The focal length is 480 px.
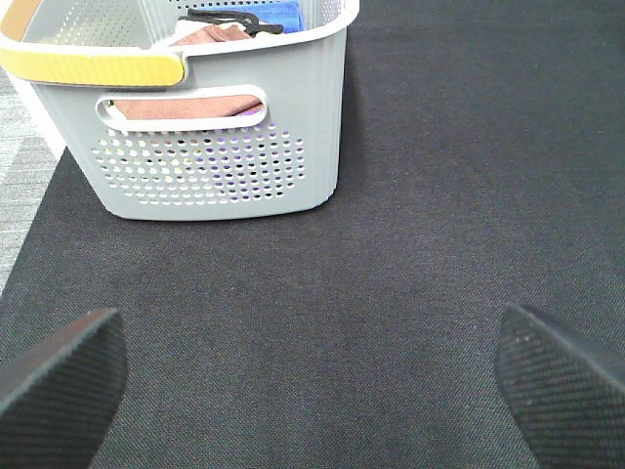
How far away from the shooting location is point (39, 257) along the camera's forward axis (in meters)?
0.428

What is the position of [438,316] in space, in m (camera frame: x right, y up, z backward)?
(0.100, -0.080, -0.377)

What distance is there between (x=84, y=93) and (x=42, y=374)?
282 mm

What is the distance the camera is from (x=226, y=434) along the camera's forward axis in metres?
0.327

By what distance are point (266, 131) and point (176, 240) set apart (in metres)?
0.145

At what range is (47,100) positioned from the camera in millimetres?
328

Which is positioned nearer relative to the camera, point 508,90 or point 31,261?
point 31,261

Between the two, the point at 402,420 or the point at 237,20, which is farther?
the point at 237,20

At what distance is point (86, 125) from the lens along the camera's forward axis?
344 mm

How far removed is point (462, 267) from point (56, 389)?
363 millimetres

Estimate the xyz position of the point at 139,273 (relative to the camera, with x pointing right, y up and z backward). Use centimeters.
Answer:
(-14.7, -5.1, -41.4)

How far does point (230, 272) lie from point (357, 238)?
11.4 cm

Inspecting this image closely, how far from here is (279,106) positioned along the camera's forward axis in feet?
1.113

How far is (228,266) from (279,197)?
0.243 ft

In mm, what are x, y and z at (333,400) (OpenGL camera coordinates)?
(16, -131, -339)

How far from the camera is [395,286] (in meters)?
0.394

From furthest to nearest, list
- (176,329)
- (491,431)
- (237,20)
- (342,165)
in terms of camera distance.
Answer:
(237,20) > (342,165) > (176,329) > (491,431)

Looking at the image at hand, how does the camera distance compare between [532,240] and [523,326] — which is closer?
[523,326]

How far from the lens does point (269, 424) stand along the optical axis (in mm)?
330

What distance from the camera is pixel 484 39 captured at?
0.617 meters

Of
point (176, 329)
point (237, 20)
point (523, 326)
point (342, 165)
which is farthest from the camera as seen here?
point (237, 20)

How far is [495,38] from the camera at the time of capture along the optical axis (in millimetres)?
616

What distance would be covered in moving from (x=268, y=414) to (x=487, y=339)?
0.560ft
